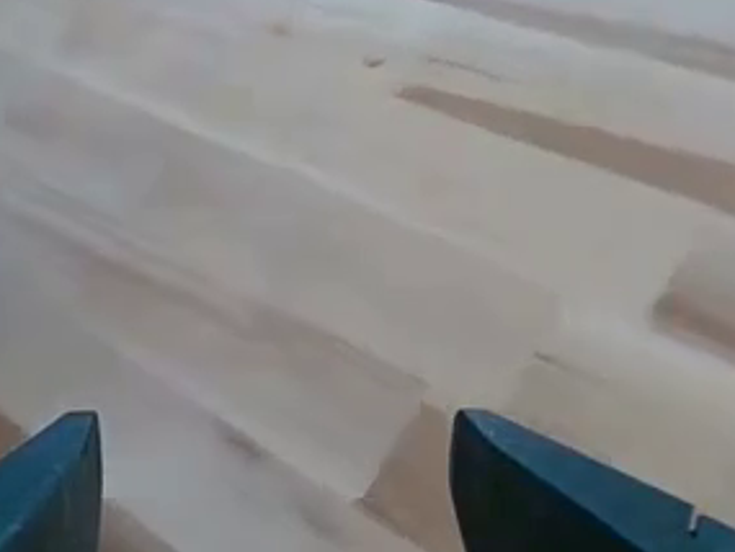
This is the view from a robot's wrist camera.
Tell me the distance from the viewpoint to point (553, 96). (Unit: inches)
The camera is 12.0 in from point (553, 96).
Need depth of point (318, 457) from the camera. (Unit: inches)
Around 10.5 in.
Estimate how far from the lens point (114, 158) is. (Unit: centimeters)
34.0 cm from the camera.
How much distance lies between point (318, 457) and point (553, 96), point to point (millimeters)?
About 147 mm.
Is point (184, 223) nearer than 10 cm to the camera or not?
no
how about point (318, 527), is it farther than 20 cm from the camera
yes
